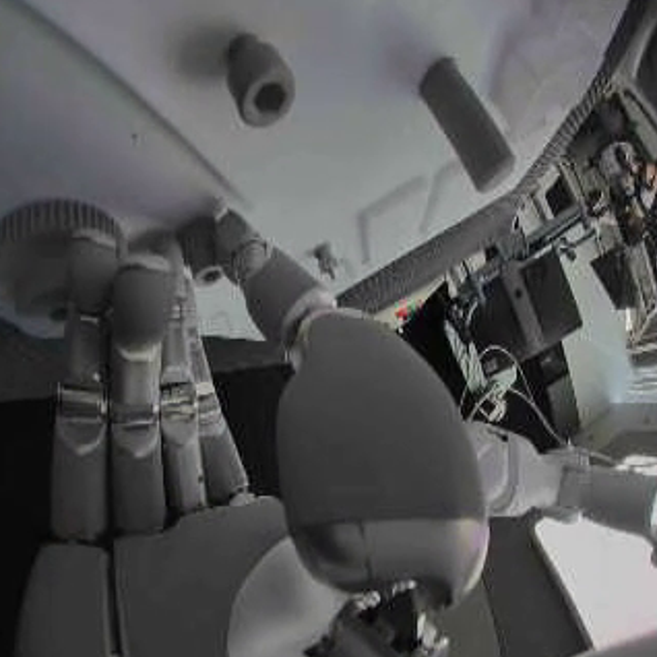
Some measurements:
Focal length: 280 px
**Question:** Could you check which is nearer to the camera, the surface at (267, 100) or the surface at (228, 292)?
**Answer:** The surface at (267, 100).

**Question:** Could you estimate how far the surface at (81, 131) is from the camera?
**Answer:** 4.8 cm.

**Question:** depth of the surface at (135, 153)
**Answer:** 6.6 cm.

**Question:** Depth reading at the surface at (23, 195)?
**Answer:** 4.6 cm.

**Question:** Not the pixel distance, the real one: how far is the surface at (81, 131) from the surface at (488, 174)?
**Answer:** 12.1 cm.

